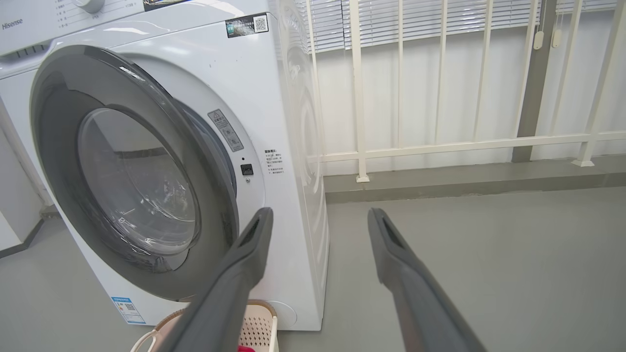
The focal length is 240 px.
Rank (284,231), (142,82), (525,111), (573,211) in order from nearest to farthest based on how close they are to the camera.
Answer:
1. (142,82)
2. (284,231)
3. (573,211)
4. (525,111)

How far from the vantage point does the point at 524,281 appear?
0.715 meters

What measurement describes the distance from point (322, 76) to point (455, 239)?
1034 millimetres

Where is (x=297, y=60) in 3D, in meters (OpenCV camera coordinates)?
(-0.034, -0.304, 0.535)

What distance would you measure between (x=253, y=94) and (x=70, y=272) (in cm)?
134.9

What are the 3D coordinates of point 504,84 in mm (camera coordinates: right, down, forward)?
(1017, -591, 1231)

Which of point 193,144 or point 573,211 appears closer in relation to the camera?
point 193,144

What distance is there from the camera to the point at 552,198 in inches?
44.24

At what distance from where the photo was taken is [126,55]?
0.408 metres

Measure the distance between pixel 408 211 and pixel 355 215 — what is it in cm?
26.8

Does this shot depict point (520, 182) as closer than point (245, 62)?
No

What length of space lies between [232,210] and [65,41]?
1.475ft

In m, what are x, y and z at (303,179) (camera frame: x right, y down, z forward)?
(-0.019, -0.036, 0.523)

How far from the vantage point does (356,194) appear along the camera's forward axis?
134.4cm

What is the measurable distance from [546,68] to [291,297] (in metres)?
1.636

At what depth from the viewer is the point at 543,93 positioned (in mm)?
1221

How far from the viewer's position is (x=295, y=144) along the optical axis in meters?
0.458

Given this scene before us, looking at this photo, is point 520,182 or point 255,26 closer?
point 255,26

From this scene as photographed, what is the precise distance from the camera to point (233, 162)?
0.478 m

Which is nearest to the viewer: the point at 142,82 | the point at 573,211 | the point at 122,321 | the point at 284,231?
the point at 142,82

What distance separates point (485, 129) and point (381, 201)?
71.7 cm

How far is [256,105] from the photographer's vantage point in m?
0.410

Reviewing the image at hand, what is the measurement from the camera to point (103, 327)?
749 millimetres
